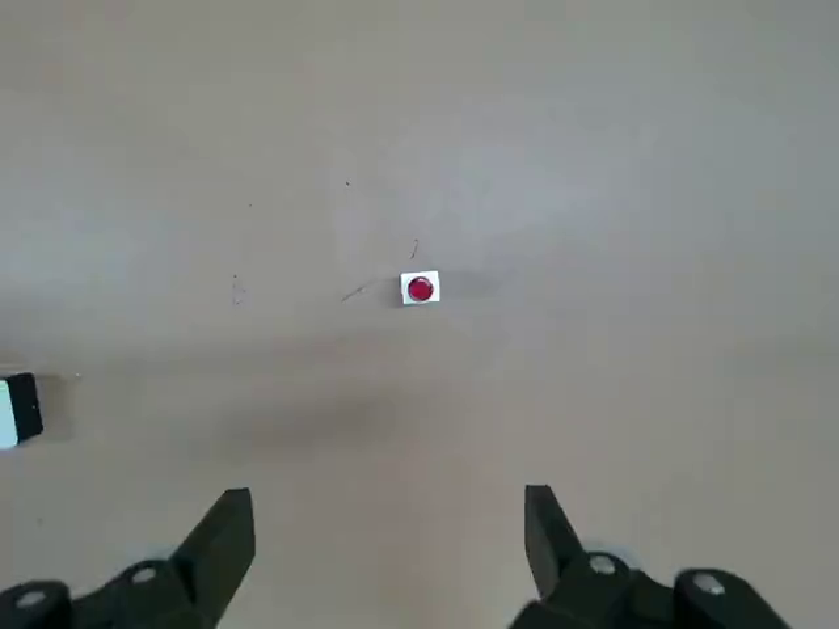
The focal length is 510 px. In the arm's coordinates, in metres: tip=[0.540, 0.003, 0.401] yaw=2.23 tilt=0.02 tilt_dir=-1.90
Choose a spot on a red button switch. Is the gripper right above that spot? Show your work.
Red button switch: pixel (421, 288)
Spot straight below the gripper: (419, 332)
Gap right in the image ≈ 0.004 m
Gap up in the image ≈ 0.050 m
Image right, in the arm's axes = (cos(yaw), sin(yaw)) = (cos(2.23), sin(2.23)) = (-0.612, 0.790)
Image up, in the arm's axes = (-sin(yaw), cos(yaw)) = (-0.790, -0.612)
Move = gap right * image right + gap up * image up = 0.004 * (-0.612, 0.790) + 0.050 * (-0.790, -0.612) = (-0.042, -0.027) m
New position = tip + move = (0.540, 0.003) + (-0.042, -0.027) = (0.498, -0.024) m
Distance to move = sqrt((-0.042)^2 + (-0.027)^2) = 0.050 m
Lined up (within 0.02 m)? 0.050 >= 0.02, so no
